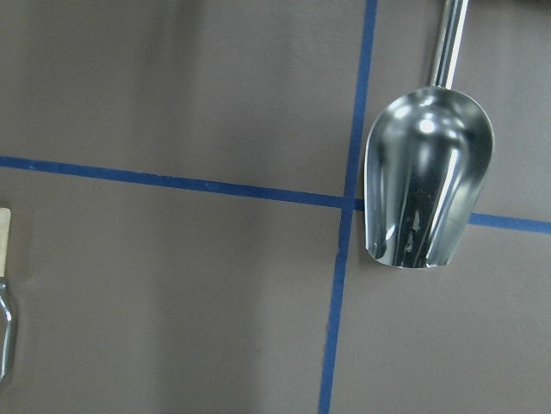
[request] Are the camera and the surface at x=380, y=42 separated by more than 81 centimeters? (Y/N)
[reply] N
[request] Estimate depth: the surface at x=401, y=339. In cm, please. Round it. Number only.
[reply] 35
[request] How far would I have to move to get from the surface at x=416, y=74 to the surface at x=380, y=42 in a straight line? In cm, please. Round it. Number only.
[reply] 4
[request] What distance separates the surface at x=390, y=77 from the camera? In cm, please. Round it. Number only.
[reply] 35
